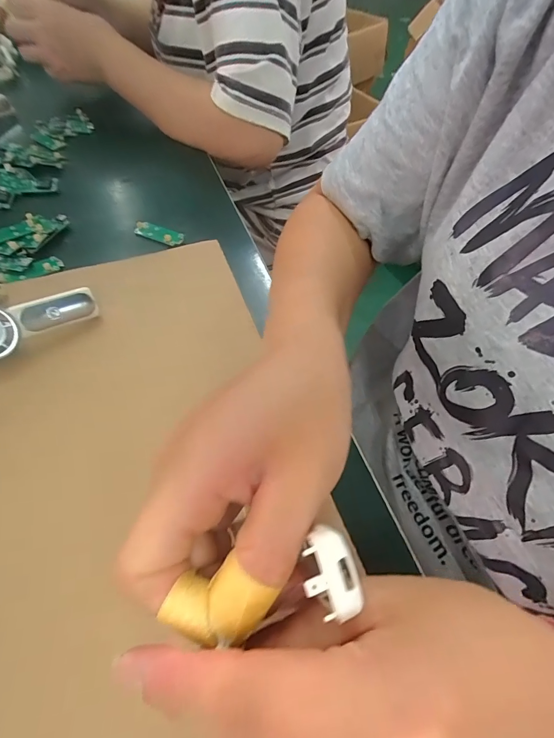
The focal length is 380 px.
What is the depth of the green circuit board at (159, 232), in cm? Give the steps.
Opposite edges: (135, 226), (184, 242)
True size ≈ 5.1 cm
Size in the image = √((184 − 135)² + (242 − 226)²) = 52 px
Depth = focal length × true size ÷ size in the image = 380 × 5.1 ÷ 52 = 37.3 cm
